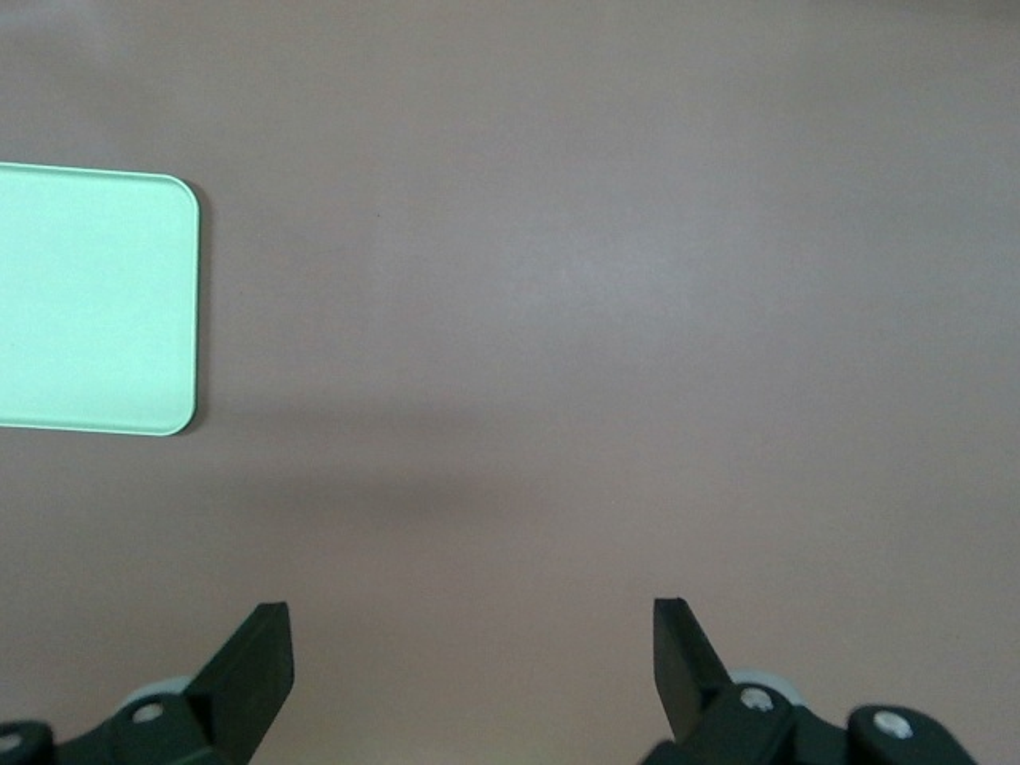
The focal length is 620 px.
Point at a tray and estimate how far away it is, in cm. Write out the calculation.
Location: (98, 243)
Edge pixels: (94, 431), (100, 172)
Span in the image = √((100 - 94)² + (431 - 172)²) = 259 px
True span ≈ 26.6 cm
Distance from the camera = focal length · true span / span in the image = 620 · 26.6 / 259 = 63.7 cm
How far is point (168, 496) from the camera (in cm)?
65.0
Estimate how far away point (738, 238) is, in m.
0.634
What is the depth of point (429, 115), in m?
0.619
